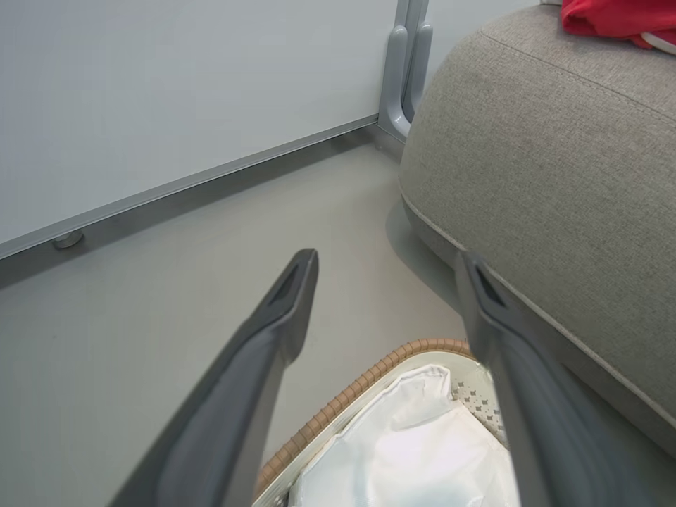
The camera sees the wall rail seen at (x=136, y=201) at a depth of 19.0 inches.
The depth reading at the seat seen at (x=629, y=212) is 9.5 inches.
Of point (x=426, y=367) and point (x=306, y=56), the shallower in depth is point (x=426, y=367).
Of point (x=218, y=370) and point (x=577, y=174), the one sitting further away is point (x=577, y=174).
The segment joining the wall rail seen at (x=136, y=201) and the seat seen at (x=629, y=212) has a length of 21.8 inches.
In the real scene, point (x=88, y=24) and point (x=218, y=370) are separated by 16.4 inches, point to point.
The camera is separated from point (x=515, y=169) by 11.8 inches.
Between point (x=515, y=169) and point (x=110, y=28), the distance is 16.5 inches.
